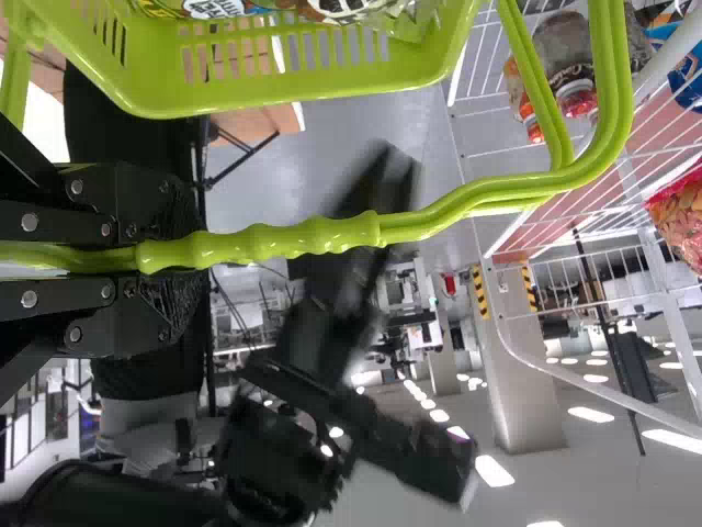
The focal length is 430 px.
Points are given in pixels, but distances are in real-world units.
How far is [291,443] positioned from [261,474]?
30mm

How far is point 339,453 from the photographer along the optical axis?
0.983 feet

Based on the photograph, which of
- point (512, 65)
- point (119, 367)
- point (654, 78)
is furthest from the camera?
point (119, 367)

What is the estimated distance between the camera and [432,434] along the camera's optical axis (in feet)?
0.958

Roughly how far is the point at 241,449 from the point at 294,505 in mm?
55

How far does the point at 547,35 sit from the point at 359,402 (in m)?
0.523

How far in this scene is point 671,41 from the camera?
210 millimetres

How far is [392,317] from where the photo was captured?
4635mm

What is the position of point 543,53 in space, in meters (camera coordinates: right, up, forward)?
(0.251, 0.267, 0.554)

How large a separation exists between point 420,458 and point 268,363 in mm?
118

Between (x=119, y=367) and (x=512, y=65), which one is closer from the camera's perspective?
(x=512, y=65)

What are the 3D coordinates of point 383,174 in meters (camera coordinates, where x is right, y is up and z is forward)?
(0.019, 0.049, 0.247)

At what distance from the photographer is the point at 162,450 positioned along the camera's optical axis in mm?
1077

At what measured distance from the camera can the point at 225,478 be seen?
31.9 centimetres

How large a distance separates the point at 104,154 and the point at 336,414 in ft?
3.634

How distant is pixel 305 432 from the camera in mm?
323

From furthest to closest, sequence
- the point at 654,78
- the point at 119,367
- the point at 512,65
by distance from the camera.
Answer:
the point at 119,367 > the point at 512,65 > the point at 654,78

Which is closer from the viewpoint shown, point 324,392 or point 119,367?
point 324,392

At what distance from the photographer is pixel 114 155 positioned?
1123 millimetres

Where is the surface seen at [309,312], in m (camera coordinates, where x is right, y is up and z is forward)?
(-0.025, -0.033, 0.266)

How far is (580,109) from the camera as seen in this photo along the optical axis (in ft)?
1.788

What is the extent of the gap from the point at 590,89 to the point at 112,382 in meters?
1.223
